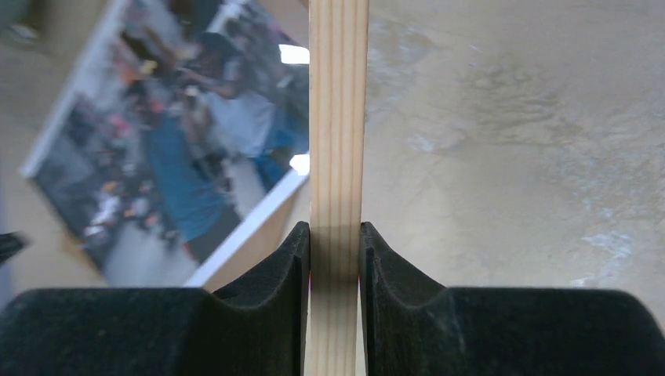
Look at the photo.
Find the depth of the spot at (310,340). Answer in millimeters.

The camera is 148 millimeters from the spot at (310,340).

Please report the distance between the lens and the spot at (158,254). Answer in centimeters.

Its depth is about 40.6 centimeters.

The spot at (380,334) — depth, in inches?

Depth: 3.0 inches.

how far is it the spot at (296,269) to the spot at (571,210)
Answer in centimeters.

Just about 24.8 centimeters.

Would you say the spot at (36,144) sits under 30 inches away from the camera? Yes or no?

yes

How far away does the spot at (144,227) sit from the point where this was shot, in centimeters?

That's 40.7 centimeters.

